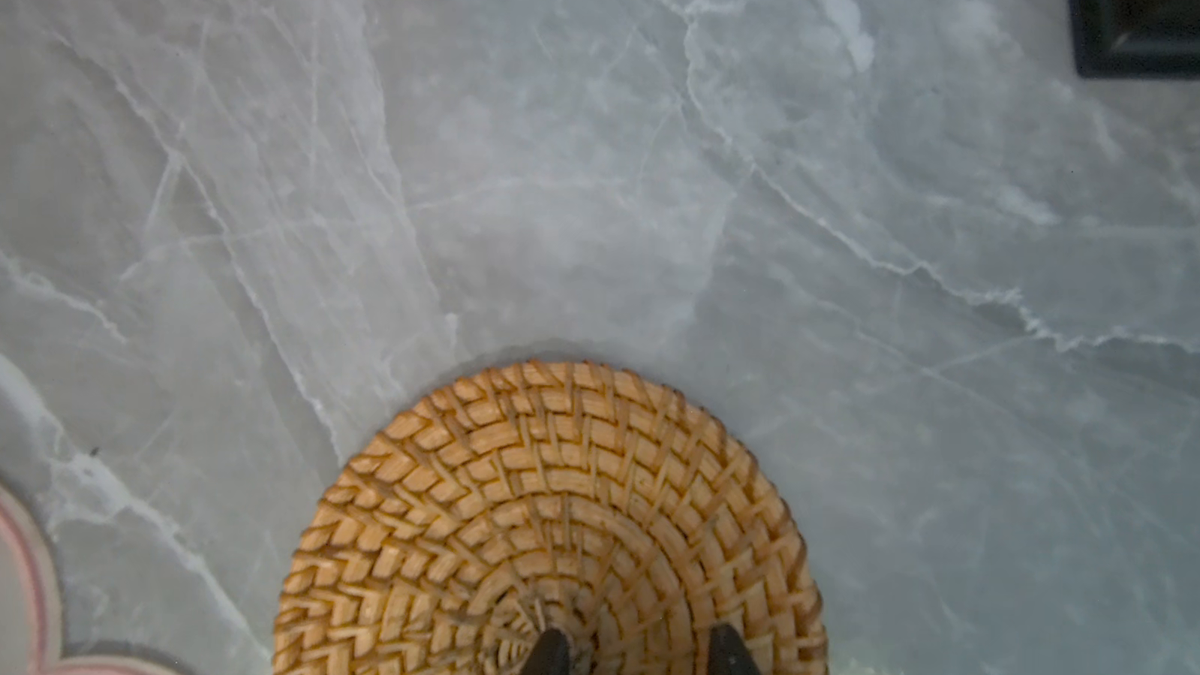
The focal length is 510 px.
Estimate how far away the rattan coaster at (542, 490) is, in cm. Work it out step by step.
True size ≈ 10.4 cm
Edge pixels: (281, 594), (820, 594)
Size in the image = 820 − 281 = 539 px
Depth = focal length × true size / size in the image = 510 × 10.4 / 539 = 9.8 cm
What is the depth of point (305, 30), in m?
0.12
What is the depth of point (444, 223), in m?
0.11
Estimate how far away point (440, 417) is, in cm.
10.0
